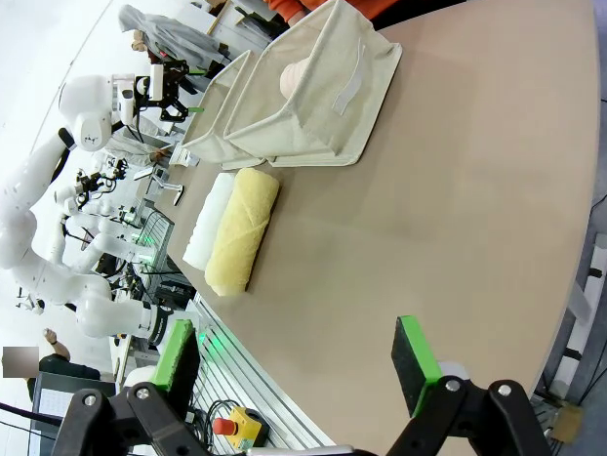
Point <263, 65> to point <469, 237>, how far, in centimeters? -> Straight line: 53.7 centimeters.
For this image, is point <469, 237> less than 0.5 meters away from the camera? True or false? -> true
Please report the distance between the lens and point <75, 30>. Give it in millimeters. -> Depth: 3249 millimeters.
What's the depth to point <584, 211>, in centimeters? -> Roughly 22.2 centimeters from the viewpoint.
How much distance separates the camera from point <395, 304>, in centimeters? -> 35.0 centimeters.
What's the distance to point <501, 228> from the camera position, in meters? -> It's roughly 0.283 meters from the lens.
